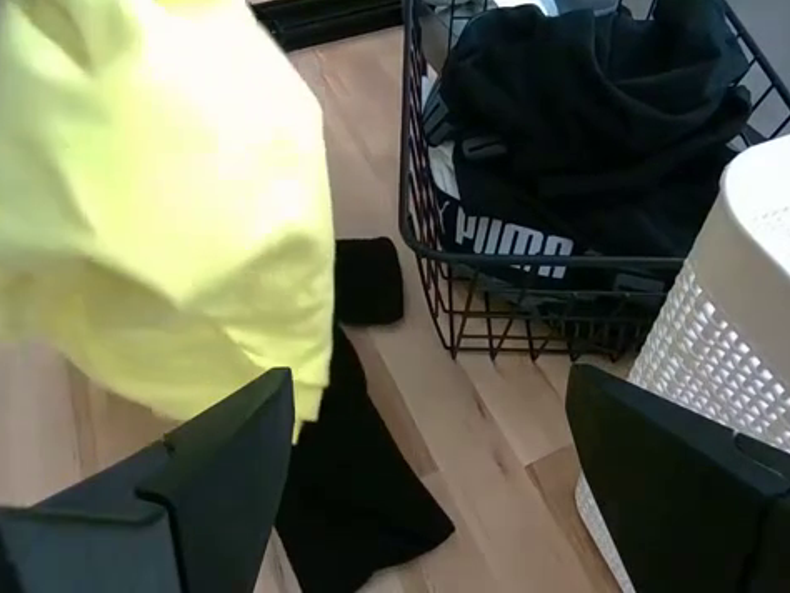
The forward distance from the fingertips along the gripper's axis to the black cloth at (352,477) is 14 cm.
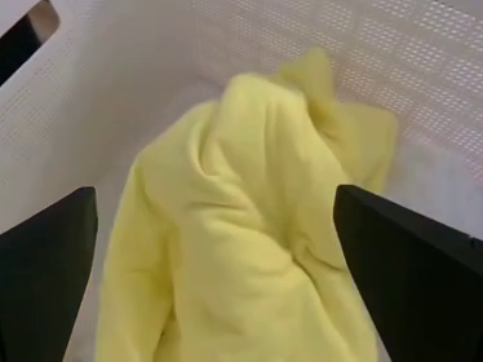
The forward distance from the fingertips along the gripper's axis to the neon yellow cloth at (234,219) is 8 cm.
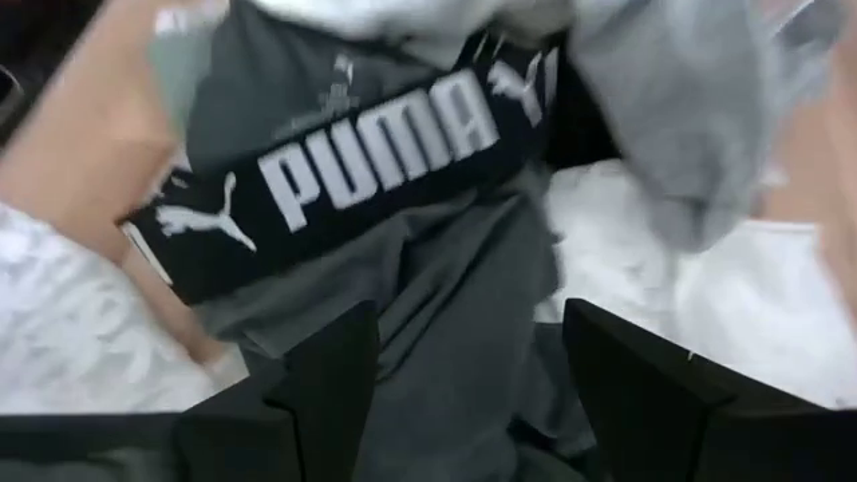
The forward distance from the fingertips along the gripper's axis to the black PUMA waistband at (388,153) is 6 cm.
